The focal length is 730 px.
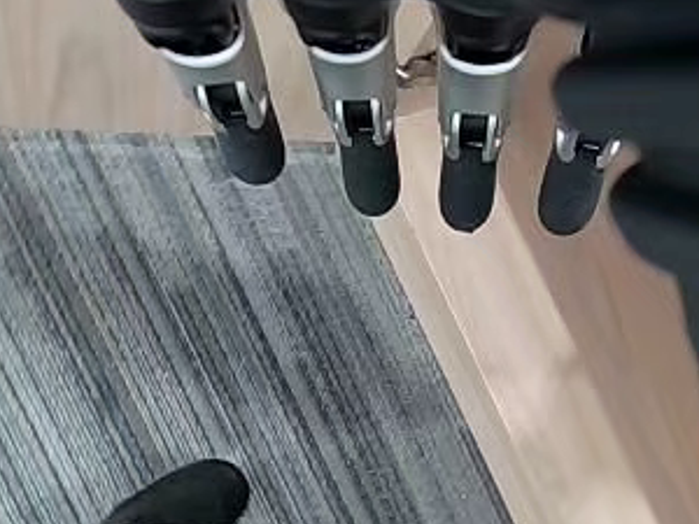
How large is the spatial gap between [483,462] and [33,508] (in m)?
0.386

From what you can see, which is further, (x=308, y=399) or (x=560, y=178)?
(x=308, y=399)

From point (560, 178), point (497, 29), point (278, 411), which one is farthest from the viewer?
point (278, 411)

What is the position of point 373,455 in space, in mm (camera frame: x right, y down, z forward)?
(21, 174, 640)

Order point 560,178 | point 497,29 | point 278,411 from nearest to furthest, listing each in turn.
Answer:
1. point 497,29
2. point 560,178
3. point 278,411

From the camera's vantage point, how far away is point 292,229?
686 mm

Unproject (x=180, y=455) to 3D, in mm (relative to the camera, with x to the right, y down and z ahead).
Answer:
(-137, 157, 586)

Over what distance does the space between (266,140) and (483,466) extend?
56.4 cm

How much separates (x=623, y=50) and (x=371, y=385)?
0.613 m

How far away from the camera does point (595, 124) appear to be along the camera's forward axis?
6.8cm

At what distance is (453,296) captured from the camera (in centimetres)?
64.8

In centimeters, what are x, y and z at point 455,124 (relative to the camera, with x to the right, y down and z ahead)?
(2.3, -2.8, 16.0)

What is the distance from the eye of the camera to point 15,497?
0.539m

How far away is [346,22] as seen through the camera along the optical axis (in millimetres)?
134

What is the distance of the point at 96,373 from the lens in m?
0.587

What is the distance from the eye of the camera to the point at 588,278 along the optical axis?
2.302 ft

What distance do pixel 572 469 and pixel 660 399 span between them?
0.428 ft

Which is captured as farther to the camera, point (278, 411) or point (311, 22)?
point (278, 411)

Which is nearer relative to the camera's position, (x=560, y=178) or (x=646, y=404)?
(x=560, y=178)

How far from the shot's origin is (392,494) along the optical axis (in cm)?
63.2

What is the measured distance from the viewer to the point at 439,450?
663mm

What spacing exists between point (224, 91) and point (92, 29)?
383mm

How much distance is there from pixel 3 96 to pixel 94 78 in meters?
0.064
